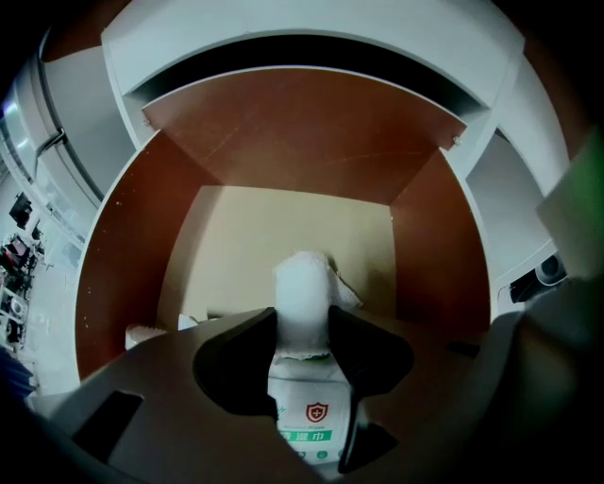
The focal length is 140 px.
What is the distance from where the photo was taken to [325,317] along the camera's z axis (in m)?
0.089

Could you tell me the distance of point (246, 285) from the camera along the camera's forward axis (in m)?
0.131

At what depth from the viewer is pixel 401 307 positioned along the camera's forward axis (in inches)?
4.68

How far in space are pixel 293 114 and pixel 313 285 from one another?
0.128 meters

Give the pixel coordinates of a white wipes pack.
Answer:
(304, 416)

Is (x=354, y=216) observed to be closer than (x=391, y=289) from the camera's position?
No

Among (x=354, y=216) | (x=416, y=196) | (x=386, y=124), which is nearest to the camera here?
(x=386, y=124)

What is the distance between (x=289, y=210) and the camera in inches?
6.41

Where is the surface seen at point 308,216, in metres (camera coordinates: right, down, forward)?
(0.006, -0.026, 0.161)

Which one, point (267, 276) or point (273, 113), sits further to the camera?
point (267, 276)

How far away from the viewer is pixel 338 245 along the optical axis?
0.149 metres

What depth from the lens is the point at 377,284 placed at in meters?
0.135

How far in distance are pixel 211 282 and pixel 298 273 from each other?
0.316ft

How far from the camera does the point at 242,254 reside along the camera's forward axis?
14.2 centimetres

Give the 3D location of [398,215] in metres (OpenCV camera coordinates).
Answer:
(0.113, -0.030, 0.150)

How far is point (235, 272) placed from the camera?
0.442ft

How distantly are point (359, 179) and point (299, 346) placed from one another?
159 millimetres
